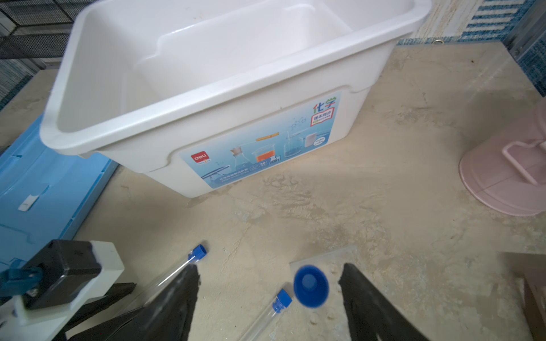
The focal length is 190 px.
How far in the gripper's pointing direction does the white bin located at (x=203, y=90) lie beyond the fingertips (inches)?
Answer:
3.4
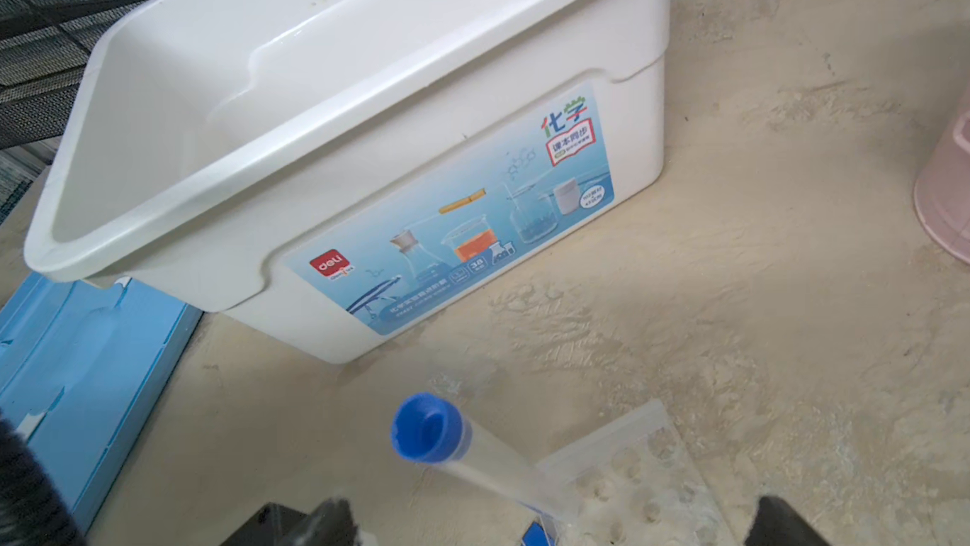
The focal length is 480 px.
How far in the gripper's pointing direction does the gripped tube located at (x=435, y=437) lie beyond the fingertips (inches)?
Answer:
1.1
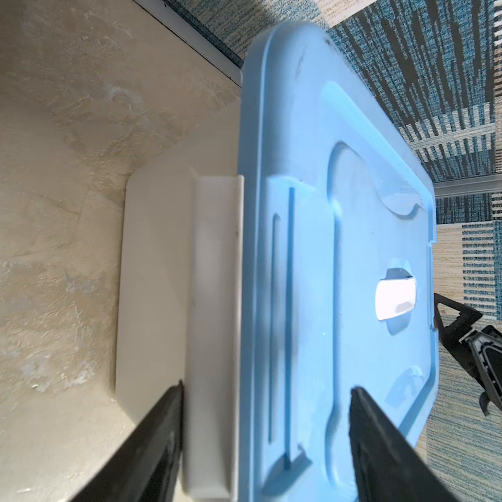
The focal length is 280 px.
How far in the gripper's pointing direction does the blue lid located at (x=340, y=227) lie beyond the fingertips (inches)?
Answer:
2.2
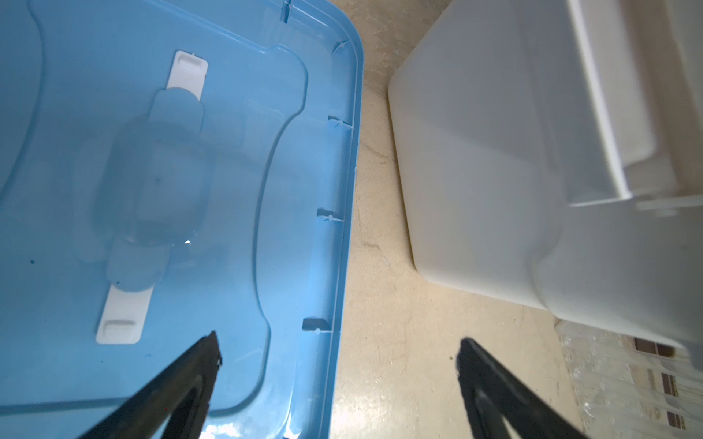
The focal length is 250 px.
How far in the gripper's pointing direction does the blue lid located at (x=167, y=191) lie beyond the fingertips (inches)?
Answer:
3.0
